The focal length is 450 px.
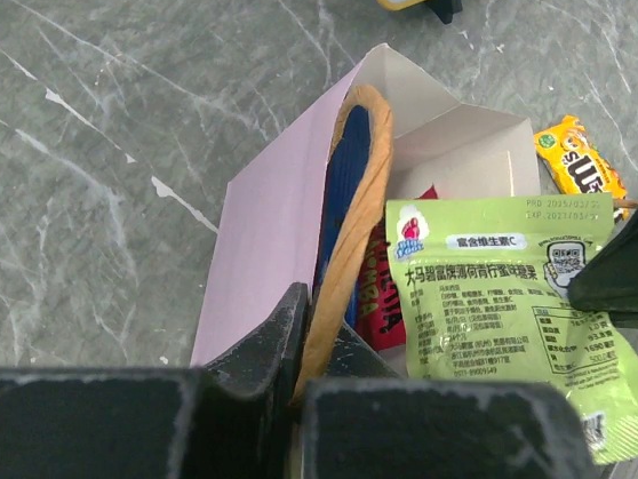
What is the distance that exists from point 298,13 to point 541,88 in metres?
0.260

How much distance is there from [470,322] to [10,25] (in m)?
0.444

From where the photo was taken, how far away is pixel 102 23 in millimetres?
400

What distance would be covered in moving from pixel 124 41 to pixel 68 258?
0.199m

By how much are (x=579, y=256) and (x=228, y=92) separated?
32.7 cm

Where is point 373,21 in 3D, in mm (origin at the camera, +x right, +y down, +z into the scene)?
(55, -219, 448)

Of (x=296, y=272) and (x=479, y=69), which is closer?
(x=296, y=272)

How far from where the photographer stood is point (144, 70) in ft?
1.294

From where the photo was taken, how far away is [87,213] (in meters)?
0.354

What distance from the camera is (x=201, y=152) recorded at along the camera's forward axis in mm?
382

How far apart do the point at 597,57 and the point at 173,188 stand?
47.0 cm

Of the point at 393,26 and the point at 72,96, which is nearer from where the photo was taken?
the point at 72,96

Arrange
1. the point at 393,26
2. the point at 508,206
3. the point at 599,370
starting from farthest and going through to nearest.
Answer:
the point at 393,26, the point at 508,206, the point at 599,370

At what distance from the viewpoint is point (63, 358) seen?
323 millimetres

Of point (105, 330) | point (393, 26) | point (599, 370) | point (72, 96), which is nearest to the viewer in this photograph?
point (599, 370)

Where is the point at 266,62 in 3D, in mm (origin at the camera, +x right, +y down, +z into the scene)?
(-48, -164, 416)

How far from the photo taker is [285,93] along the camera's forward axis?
16.13 inches

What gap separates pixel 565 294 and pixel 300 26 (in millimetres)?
370

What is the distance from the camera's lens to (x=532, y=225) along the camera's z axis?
0.168 m

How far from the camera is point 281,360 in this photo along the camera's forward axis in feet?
0.283

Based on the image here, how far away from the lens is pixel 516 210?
0.169 meters

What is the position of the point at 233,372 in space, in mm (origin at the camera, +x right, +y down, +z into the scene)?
(-15, 23, 79)

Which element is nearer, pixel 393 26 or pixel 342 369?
pixel 342 369
